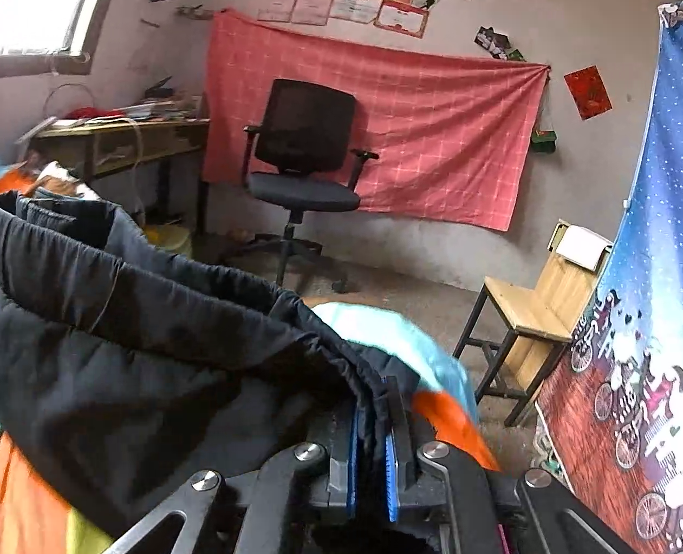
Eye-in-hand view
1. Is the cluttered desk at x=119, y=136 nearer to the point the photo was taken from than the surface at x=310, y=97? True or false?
True
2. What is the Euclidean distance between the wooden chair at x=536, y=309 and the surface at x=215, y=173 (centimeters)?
168.5 cm
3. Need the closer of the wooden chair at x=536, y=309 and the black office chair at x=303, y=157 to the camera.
The wooden chair
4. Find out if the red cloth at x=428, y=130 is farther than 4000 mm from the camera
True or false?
False
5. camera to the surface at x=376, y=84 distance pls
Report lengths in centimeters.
156.3 cm
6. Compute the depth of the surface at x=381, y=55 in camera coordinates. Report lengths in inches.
58.8 in
